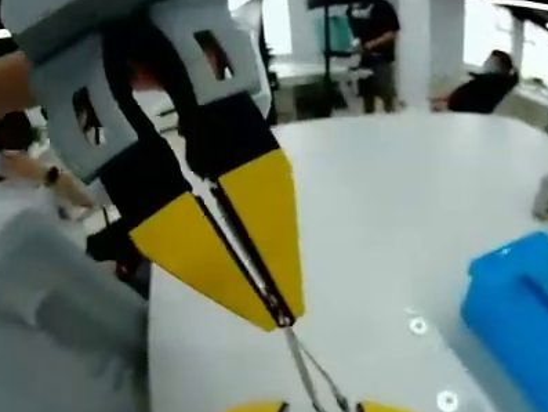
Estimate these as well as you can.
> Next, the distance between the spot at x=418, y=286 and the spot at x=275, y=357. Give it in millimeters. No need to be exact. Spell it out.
one hundred forty-one millimetres
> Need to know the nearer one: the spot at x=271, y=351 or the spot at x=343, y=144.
the spot at x=271, y=351
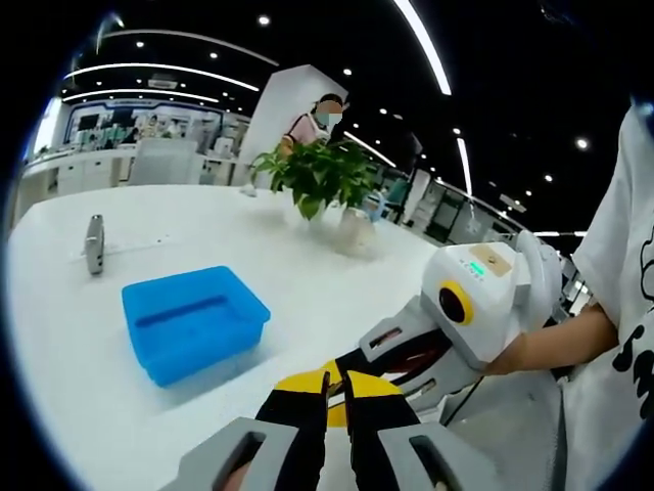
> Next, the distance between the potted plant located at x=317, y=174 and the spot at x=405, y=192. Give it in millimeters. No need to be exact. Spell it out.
one thousand five hundred ten millimetres
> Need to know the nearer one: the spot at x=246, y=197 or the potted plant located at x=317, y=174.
the potted plant located at x=317, y=174
